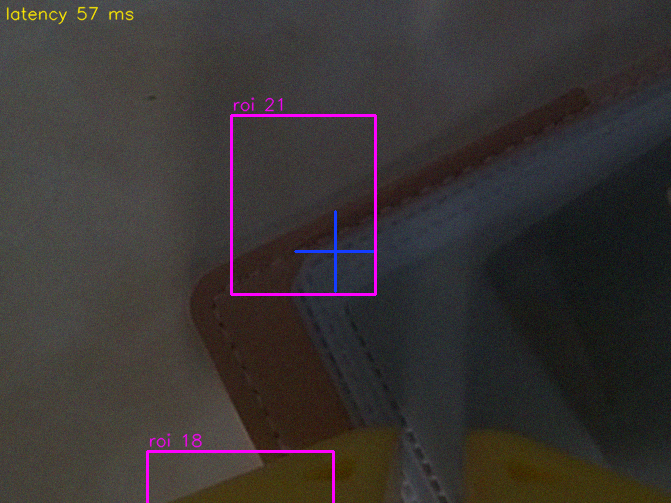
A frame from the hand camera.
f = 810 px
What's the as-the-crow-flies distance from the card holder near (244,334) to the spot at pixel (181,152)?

2.4 cm

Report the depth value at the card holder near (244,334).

10.0 cm

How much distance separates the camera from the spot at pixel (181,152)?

10.2 cm

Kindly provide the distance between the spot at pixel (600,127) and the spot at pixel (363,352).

4.1 cm

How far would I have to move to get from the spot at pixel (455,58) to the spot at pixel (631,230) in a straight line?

3.3 cm

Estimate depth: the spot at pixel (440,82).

10.7 cm

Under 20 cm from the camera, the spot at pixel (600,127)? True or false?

True

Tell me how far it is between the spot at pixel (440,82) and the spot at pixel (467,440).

4.7 cm

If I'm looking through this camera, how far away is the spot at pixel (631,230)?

9.6 cm

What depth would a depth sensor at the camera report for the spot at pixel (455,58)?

10.7 cm

